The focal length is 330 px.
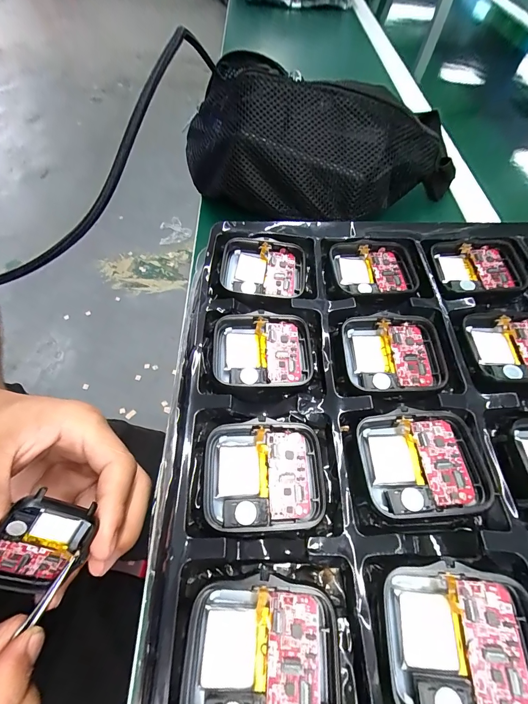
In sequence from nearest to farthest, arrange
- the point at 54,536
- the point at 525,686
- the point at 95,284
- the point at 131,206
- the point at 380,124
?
the point at 525,686
the point at 54,536
the point at 380,124
the point at 95,284
the point at 131,206

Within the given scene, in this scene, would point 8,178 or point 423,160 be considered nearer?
point 423,160

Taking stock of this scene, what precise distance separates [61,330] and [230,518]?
119.4 cm

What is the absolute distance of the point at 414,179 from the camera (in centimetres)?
34.5

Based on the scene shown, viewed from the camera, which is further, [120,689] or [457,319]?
[120,689]

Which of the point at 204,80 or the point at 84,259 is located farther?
the point at 204,80

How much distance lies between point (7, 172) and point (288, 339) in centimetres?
196.5

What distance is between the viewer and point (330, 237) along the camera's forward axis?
0.184 meters

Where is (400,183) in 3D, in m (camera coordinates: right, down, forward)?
(0.137, -0.169, 0.330)

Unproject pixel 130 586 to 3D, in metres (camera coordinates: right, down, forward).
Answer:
(-0.170, 0.299, 0.419)

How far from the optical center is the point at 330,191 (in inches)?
12.22

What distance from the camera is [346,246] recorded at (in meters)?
0.183

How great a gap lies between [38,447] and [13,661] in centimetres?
8.8

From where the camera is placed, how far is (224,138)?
1.018ft

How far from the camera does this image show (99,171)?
5.221ft

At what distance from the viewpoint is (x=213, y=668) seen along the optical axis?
0.306 ft

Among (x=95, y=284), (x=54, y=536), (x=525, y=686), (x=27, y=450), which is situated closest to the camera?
(x=525, y=686)

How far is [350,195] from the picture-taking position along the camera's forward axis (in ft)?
1.020

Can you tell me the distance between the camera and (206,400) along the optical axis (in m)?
0.131

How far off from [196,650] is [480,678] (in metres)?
0.080

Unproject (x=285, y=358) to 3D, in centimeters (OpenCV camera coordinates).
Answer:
(0.9, 0.3, 14.4)

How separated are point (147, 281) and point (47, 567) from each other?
1.161m

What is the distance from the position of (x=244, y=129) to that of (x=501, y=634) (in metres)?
0.354
